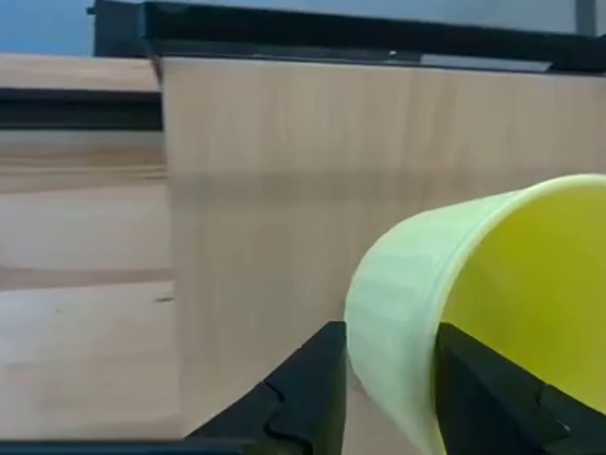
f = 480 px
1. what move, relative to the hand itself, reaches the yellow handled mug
2.2 inches right, then 0.1 inches up, then 1.7 inches forward.
